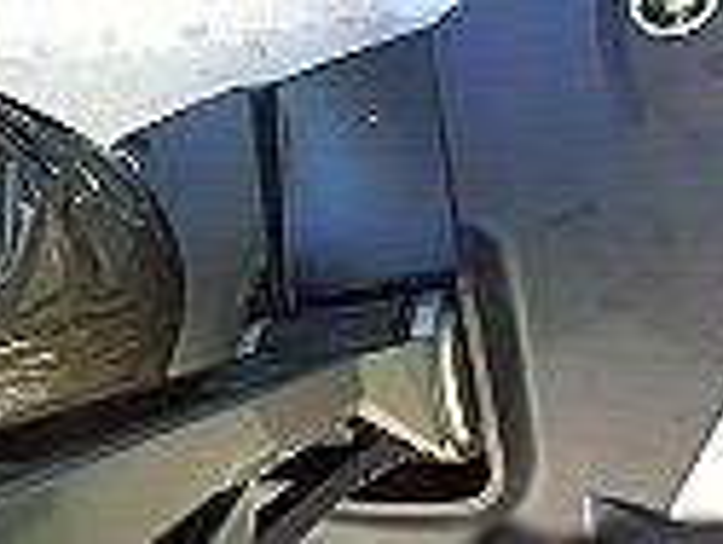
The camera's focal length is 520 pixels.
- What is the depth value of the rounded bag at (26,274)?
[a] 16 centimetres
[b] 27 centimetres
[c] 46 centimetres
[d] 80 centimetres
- b
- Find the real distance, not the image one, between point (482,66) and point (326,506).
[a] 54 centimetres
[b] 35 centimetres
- b
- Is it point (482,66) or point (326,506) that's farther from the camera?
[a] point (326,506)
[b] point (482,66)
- b
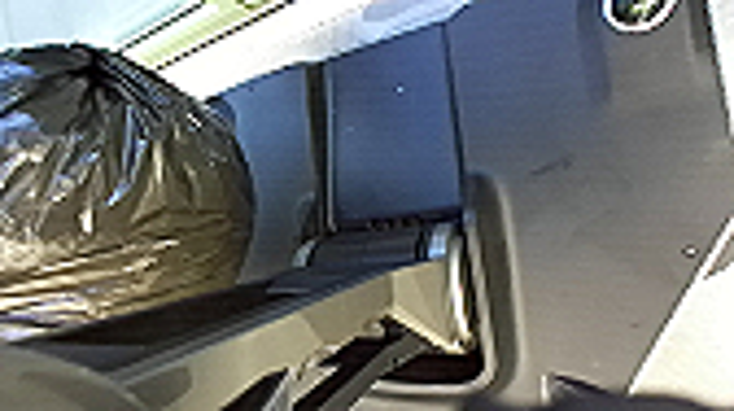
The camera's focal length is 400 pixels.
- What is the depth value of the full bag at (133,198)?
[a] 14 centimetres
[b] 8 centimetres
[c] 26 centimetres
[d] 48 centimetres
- c
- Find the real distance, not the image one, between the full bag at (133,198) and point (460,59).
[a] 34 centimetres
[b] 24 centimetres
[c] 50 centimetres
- a
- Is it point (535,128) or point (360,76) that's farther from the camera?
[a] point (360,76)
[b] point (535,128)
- a
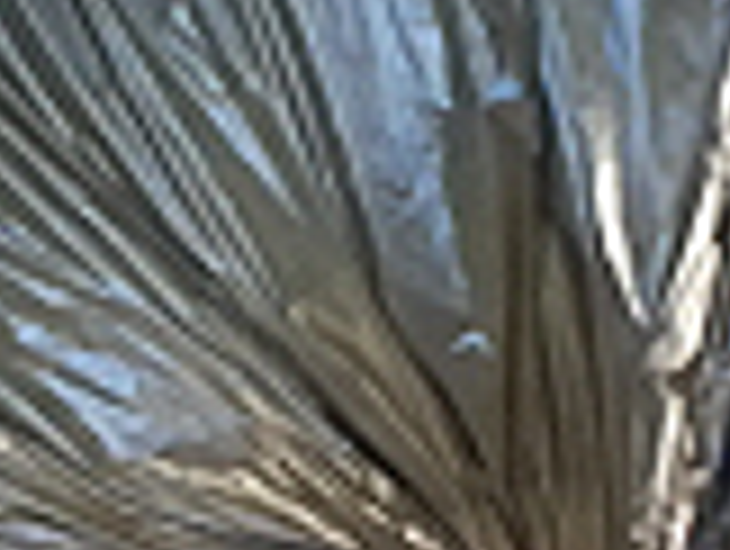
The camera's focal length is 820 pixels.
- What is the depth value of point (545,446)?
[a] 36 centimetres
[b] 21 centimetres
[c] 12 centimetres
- c
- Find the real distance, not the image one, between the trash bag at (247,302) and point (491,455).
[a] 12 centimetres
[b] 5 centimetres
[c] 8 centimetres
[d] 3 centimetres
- b
